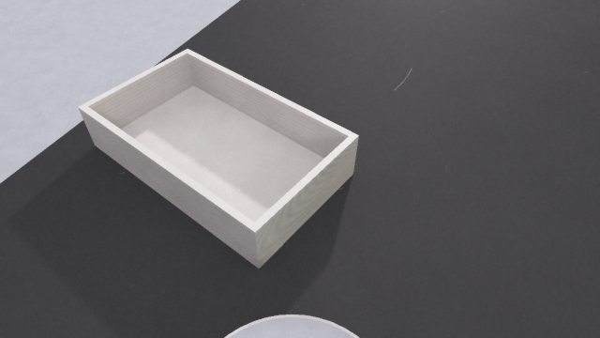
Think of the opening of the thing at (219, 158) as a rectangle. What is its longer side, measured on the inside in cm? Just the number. 16.0
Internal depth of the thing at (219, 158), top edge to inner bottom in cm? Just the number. 3.2
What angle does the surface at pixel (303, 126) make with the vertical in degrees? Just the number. 0
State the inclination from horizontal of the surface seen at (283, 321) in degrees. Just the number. 85
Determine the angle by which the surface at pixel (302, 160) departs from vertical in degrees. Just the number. 90
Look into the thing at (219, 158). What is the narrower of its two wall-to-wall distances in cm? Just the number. 9.1
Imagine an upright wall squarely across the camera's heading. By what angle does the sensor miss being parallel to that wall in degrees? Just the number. 46
